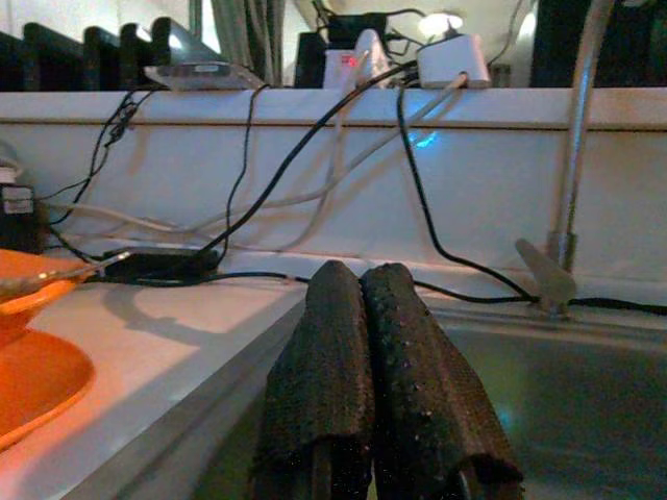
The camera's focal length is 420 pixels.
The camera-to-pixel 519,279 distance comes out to 47.1 cm.
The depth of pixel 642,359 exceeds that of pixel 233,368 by 8.8 cm.
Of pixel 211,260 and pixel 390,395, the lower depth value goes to pixel 390,395.
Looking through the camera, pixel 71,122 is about 58.9 cm away.
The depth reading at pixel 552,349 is 39.8 cm.
